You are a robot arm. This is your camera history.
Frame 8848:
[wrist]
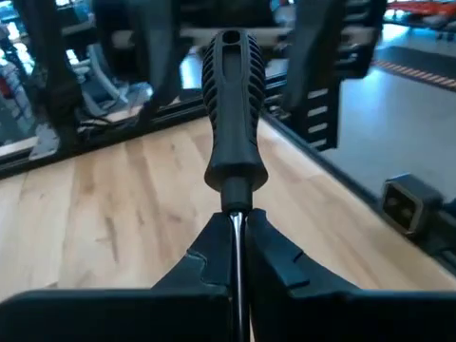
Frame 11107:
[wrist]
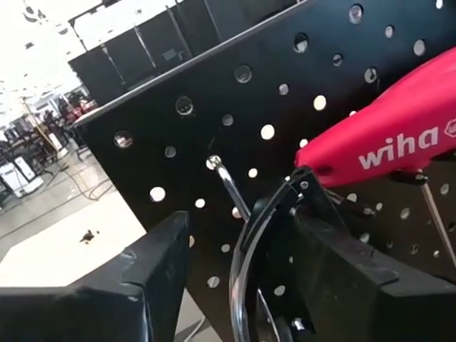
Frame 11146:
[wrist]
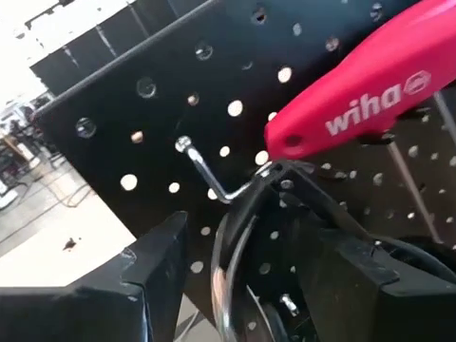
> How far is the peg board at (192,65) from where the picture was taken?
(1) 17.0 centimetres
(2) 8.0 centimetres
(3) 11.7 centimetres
3
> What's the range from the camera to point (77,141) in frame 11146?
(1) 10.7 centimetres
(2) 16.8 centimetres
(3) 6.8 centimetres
1
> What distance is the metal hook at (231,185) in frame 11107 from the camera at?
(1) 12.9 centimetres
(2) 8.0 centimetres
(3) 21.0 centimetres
1
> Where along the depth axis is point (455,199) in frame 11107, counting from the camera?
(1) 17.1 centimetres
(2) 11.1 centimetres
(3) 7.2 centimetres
1
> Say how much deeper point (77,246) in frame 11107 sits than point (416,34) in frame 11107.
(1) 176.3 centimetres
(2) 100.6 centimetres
2
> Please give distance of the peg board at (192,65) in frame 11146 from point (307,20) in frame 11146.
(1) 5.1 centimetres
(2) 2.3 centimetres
1
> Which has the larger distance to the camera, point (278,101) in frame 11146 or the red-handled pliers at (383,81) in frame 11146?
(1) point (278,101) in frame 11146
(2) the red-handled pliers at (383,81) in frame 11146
1
